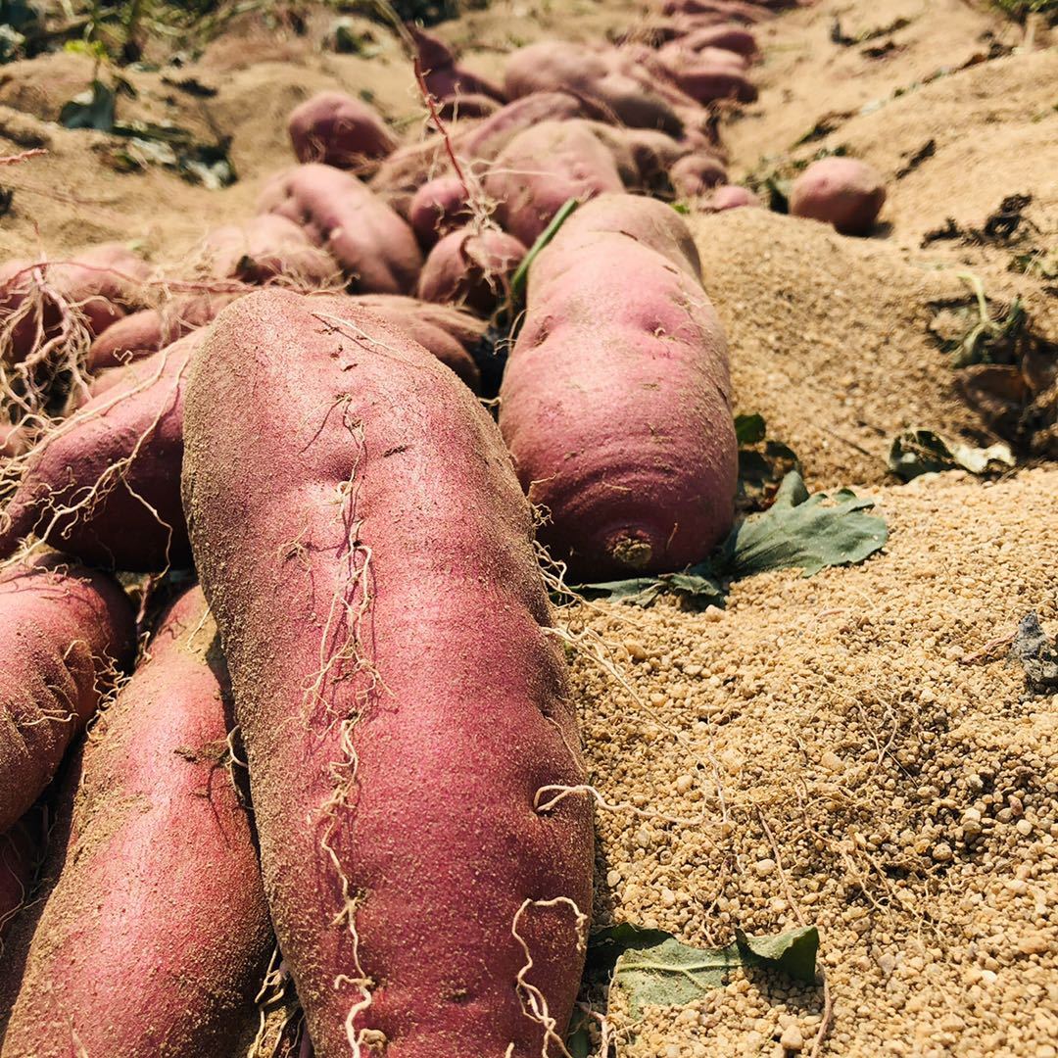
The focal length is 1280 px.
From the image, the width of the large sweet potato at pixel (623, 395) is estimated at 2.7 in.
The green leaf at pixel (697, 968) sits 11.5 in from the camera.
